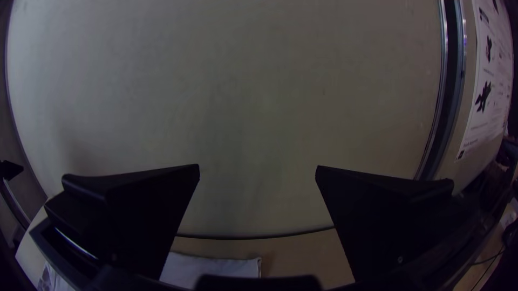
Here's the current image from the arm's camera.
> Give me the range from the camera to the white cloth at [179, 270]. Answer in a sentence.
The white cloth at [179, 270] is at a depth of 0.262 metres.
